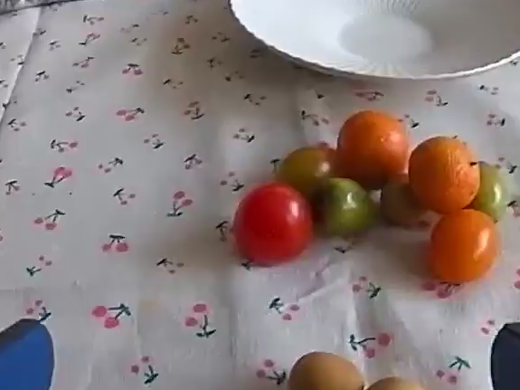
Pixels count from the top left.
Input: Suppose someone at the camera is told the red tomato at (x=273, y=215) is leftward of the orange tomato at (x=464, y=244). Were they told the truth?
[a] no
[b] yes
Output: b
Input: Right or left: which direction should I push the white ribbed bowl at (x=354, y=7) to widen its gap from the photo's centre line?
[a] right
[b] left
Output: a
